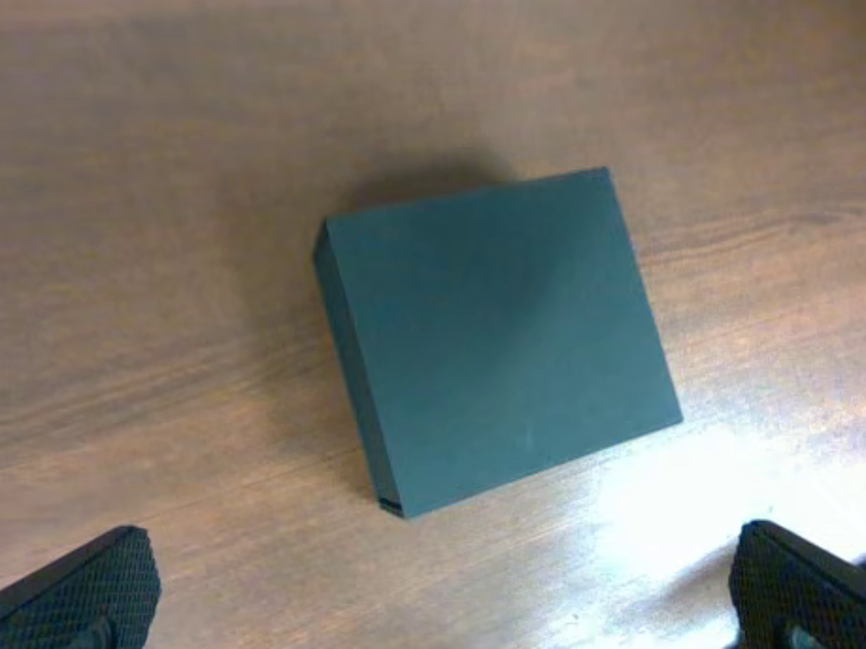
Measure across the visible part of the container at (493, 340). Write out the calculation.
Actual span ≈ 18.0 cm
Edge pixels: (453, 194), (533, 472)
Span in pixels = √((533 - 453)² + (472 - 194)²) = 289 px
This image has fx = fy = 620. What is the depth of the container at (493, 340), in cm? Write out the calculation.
Distance = focal length × actual span / span in pixels = 620 × 18.0 / 289 = 38.6 cm
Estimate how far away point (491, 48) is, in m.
0.508
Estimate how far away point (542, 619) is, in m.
0.453
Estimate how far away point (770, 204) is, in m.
0.578
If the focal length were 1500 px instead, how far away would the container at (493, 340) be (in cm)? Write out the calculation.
Distance = focal length × actual span / span in pixels = 1500 × 18.0 / 289 = 93.4 cm
